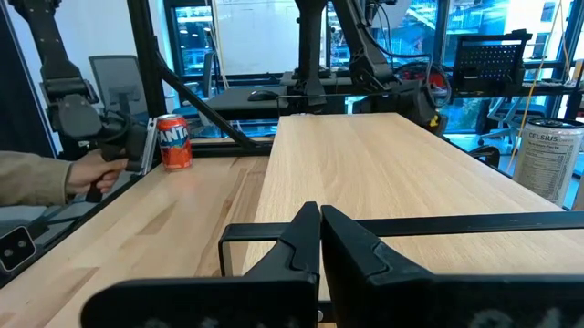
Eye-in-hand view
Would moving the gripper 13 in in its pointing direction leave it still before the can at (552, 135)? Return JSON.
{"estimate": false}
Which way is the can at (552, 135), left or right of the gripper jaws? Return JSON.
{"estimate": "right"}
